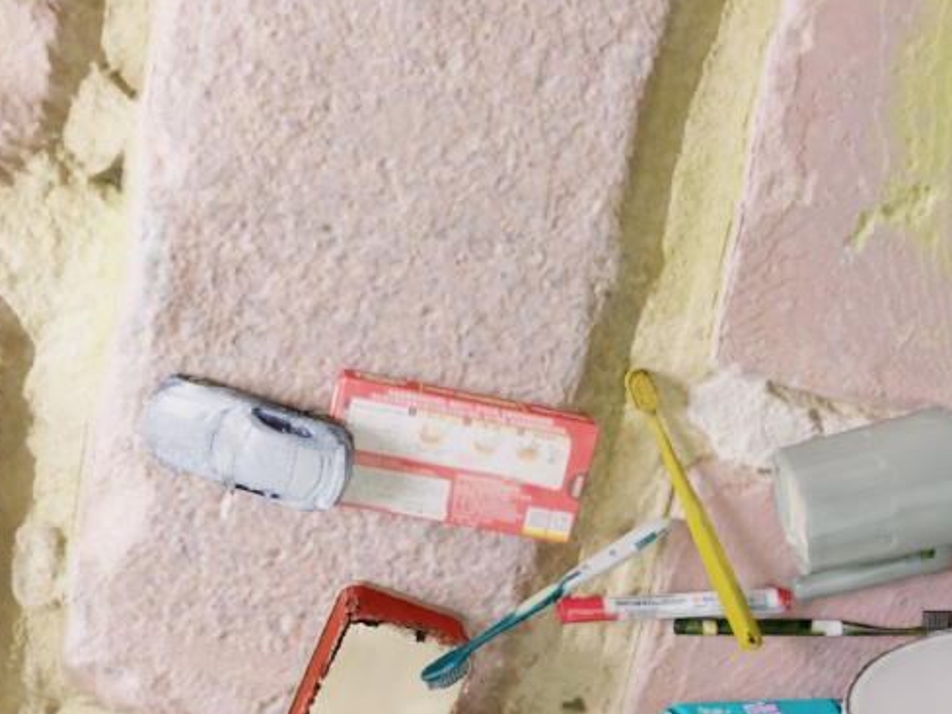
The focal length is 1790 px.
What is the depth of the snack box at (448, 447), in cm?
103.2
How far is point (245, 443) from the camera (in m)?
0.973
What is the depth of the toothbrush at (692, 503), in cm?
106.6
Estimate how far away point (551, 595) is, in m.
1.035
